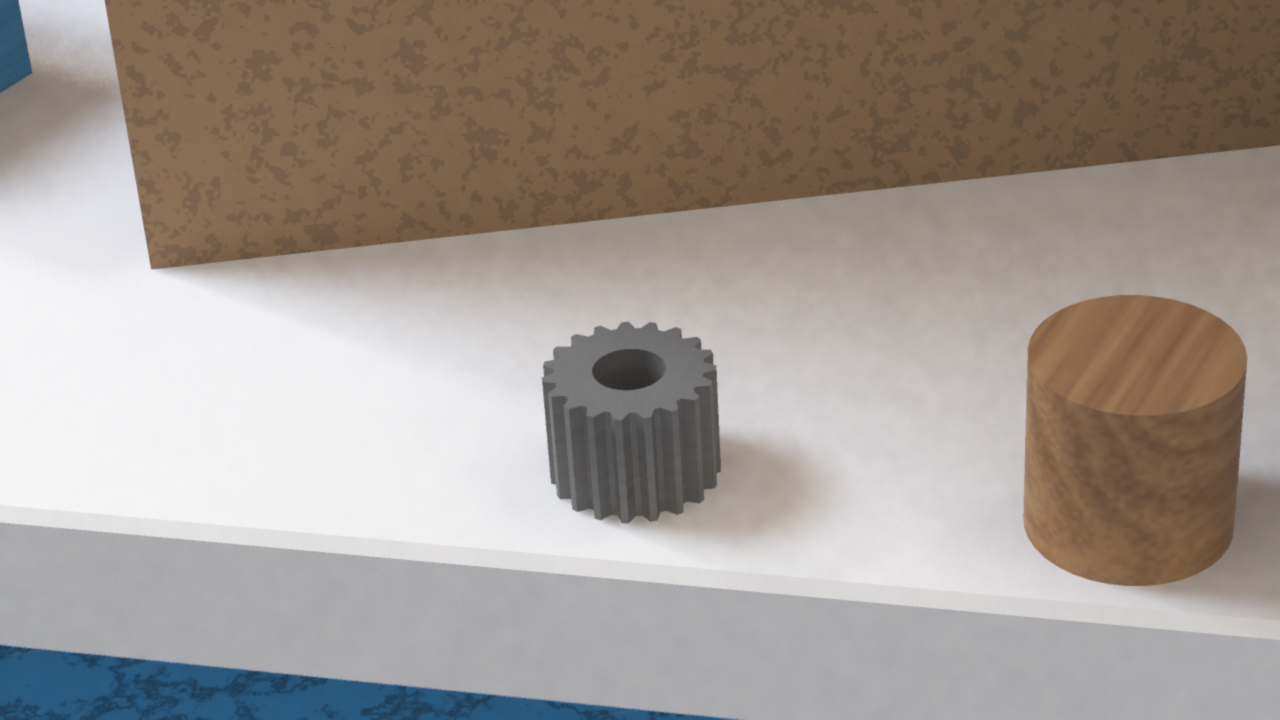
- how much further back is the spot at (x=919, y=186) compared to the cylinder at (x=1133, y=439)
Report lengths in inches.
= 4.6
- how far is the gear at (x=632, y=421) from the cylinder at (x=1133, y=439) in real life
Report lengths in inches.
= 3.1
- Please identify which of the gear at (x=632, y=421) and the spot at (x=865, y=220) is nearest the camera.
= gear at (x=632, y=421)
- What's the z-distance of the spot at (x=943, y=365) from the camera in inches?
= 19.3
